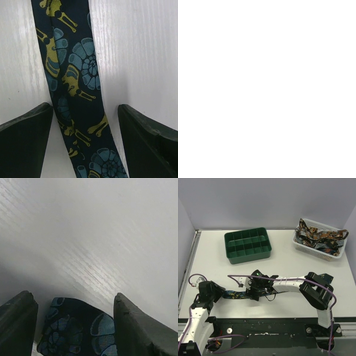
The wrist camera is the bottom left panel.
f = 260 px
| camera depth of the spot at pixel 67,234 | 16.0cm |
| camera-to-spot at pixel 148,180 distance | 18.6cm |
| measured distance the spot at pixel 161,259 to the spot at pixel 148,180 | 6.5cm |
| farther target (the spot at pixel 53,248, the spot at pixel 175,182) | the spot at pixel 175,182 |
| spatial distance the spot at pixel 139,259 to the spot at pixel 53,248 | 7.4cm |
